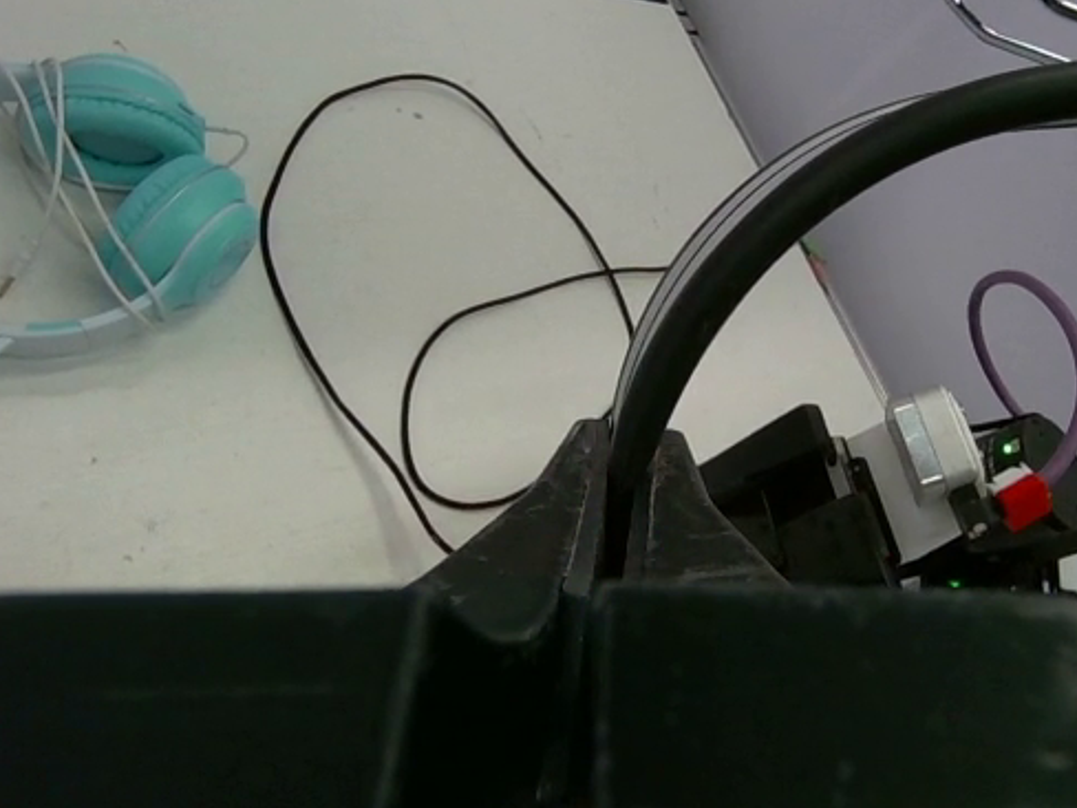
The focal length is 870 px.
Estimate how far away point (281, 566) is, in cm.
48.1
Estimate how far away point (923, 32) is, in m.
0.862
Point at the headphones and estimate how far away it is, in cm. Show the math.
Location: (115, 120)
Opposite edges: (116, 56), (116, 343)
Size in the image = 343 - 56 = 287 px
Physical size ≈ 16.1 cm
Depth = focal length · physical size / size in the image = 870 · 16.1 / 287 = 48.8 cm
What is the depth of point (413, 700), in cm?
4.2
